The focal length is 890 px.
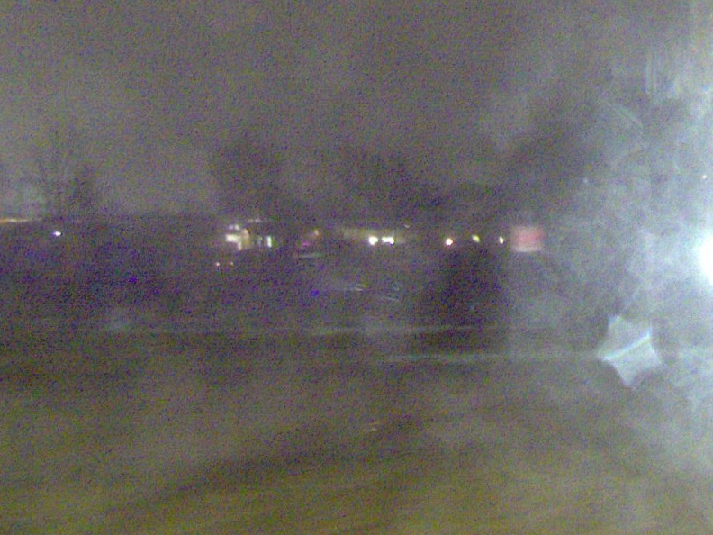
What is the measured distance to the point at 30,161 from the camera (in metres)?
75.2

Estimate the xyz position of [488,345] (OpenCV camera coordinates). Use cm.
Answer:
(188, 107, 1256)

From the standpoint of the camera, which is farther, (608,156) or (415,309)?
(608,156)

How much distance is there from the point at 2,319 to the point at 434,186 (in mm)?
63254

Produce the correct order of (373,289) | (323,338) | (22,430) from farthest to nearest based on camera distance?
1. (373,289)
2. (323,338)
3. (22,430)

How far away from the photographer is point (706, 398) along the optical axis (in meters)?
8.37

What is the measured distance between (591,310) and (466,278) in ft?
11.5

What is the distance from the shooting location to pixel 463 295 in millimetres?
16236

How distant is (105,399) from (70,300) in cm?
876

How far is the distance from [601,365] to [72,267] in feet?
31.5

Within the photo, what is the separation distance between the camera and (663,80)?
23514 mm

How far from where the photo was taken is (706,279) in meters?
22.8

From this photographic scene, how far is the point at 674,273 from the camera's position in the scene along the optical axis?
21.7 metres

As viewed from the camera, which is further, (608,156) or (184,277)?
(608,156)

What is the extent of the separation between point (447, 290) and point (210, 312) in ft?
13.5

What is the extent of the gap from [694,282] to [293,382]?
16692 mm

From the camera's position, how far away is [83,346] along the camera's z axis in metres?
13.1

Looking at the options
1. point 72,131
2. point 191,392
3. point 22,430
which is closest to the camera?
point 22,430

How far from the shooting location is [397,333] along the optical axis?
50.0ft

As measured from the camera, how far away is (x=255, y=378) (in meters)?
9.51

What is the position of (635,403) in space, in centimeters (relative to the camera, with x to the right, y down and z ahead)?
(258, 123, 802)

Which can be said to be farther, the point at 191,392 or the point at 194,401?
the point at 191,392

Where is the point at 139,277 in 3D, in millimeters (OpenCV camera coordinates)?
(-3585, 166, 16303)
